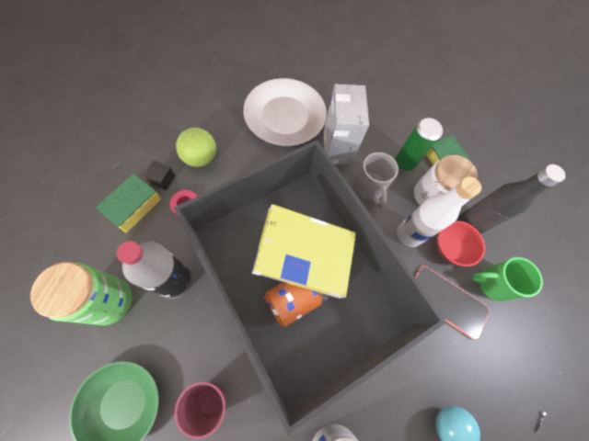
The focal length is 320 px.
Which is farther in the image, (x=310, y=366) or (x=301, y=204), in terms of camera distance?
(x=301, y=204)

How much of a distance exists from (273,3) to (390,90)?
44.0 cm

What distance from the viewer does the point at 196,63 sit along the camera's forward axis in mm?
834

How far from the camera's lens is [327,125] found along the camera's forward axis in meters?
0.732

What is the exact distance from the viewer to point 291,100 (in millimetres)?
806

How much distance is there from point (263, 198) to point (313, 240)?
7.44 inches

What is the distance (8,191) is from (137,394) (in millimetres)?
509

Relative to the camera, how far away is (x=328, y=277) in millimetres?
558

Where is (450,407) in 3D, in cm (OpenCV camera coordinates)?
(26.9, 32.3, 55.0)

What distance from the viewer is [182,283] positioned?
1.901ft

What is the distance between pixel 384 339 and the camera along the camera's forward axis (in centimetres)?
61.5

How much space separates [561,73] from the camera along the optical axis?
2.974 feet

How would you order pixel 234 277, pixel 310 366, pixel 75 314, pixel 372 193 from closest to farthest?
pixel 75 314 → pixel 310 366 → pixel 234 277 → pixel 372 193

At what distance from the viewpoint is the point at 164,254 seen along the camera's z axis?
49.0 centimetres

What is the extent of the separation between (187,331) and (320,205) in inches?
14.63

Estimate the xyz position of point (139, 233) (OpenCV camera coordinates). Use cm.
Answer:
(-32.2, 2.8, 66.2)

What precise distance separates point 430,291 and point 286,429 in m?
0.380

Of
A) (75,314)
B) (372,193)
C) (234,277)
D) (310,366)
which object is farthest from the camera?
(372,193)

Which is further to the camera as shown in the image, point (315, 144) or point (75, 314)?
point (315, 144)

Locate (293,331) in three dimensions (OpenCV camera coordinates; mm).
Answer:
(-3, 212, 610)

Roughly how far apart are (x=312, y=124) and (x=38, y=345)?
713 millimetres

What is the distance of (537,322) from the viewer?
649 mm
